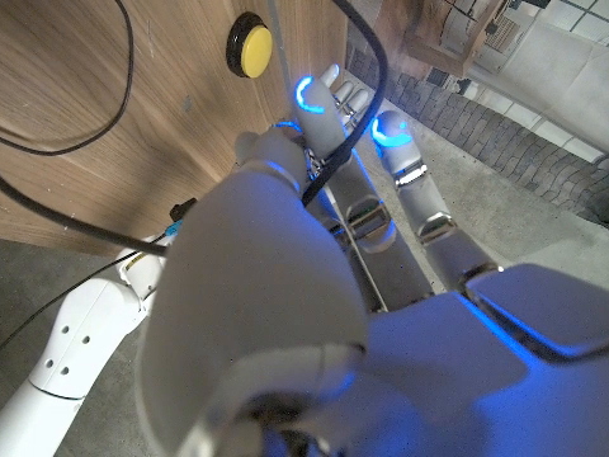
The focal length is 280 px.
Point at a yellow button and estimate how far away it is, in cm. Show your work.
Location: (253, 46)
Opposite edges: (226, 45), (272, 45)
Span in the image = 272 - 226 = 46 px
Actual span ≈ 7.7 cm
Depth = focal length * actual span / span in the image = 280 * 7.7 / 46 = 46.9 cm
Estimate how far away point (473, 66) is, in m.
0.64
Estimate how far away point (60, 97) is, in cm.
28.9
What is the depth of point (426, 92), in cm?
75.5
